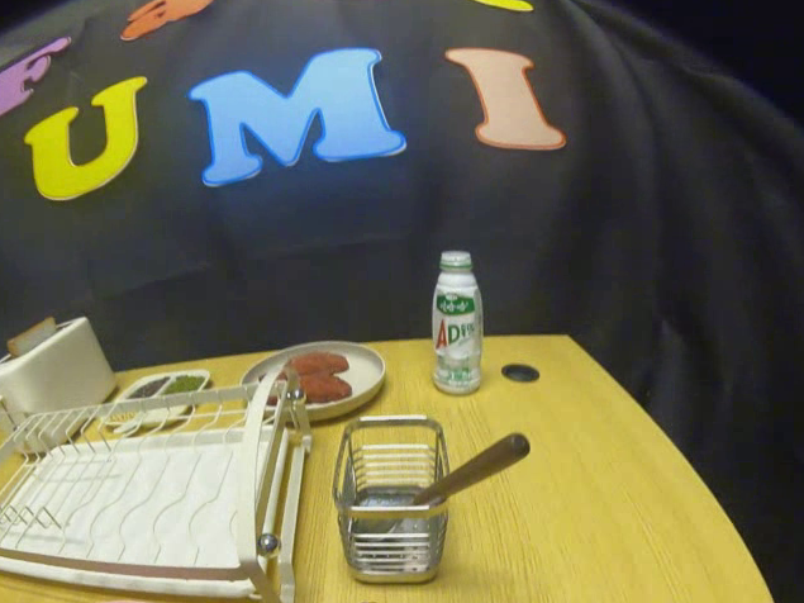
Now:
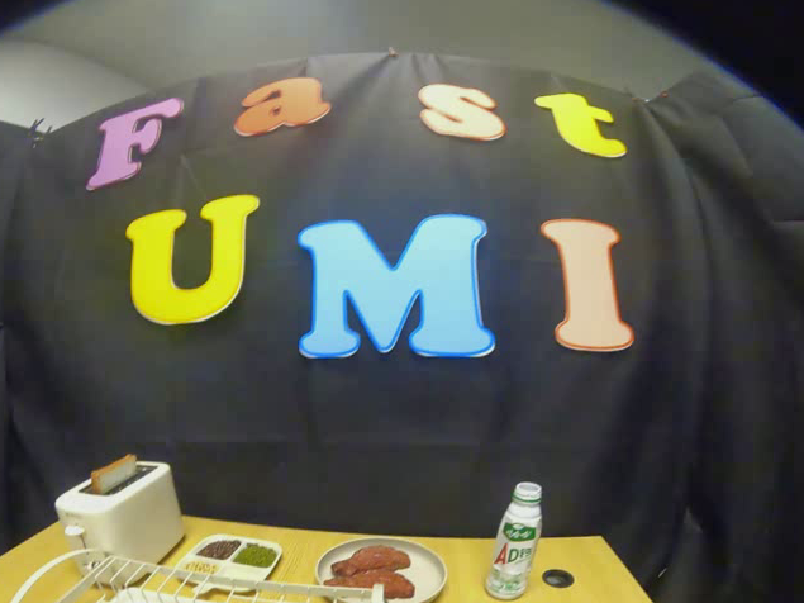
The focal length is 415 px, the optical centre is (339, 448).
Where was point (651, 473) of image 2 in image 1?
[614, 276]
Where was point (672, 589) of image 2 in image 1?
[664, 404]
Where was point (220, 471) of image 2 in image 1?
[143, 315]
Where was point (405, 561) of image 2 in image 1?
[342, 364]
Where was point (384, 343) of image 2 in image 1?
[288, 158]
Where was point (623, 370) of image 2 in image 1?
[560, 168]
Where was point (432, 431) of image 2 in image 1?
[354, 235]
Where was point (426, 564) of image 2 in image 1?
[363, 362]
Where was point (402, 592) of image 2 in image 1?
[338, 393]
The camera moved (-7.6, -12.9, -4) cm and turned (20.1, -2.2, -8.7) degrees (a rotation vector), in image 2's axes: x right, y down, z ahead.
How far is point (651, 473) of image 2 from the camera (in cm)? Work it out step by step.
In image 1: (614, 276)
Lens distortion: too large to triangulate
Estimated depth ≈ 69.7 cm
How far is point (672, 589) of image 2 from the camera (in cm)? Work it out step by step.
In image 1: (664, 404)
Lens distortion: too large to triangulate
Estimated depth ≈ 68.6 cm
